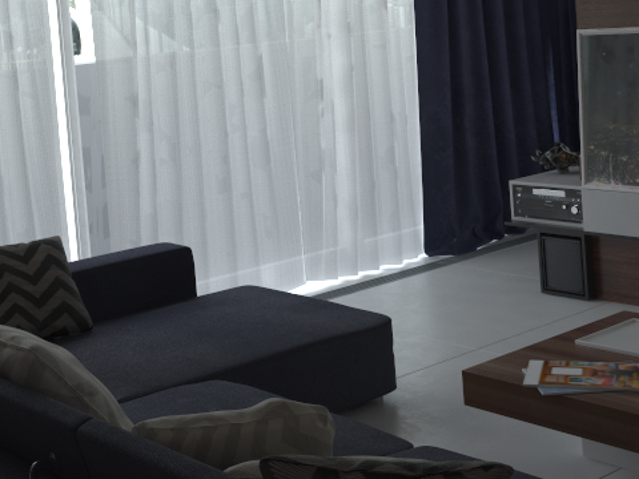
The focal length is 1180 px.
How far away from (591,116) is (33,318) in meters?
2.65

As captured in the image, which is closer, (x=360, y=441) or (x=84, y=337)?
(x=360, y=441)

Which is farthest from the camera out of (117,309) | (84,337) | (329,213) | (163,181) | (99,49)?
(329,213)

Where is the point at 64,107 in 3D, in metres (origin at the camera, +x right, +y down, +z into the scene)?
(-1.11, -0.57, 5.04)

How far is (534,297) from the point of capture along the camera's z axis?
18.4 feet

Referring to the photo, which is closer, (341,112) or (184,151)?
(184,151)

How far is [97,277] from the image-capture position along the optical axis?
14.4 feet

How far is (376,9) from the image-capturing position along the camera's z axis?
20.0 feet

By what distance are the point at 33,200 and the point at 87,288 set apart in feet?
2.38

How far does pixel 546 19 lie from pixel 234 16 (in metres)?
2.39

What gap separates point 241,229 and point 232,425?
10.9ft

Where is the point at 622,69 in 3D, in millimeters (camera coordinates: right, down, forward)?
(1285, -729, 5155)

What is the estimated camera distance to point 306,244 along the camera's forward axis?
593 centimetres

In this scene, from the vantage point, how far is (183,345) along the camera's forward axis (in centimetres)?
394

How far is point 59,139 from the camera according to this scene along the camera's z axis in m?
4.94

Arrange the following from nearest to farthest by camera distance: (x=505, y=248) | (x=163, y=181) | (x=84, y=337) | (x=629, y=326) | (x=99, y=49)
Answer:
(x=629, y=326)
(x=84, y=337)
(x=99, y=49)
(x=163, y=181)
(x=505, y=248)

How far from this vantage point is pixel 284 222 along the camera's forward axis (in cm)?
582

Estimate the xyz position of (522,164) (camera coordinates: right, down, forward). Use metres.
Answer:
(1.17, -0.45, 7.04)

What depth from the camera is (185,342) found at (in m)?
3.96

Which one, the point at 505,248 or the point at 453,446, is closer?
the point at 453,446

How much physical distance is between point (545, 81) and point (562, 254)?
6.00 ft

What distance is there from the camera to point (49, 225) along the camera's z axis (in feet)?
16.3

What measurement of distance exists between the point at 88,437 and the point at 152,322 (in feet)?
6.12
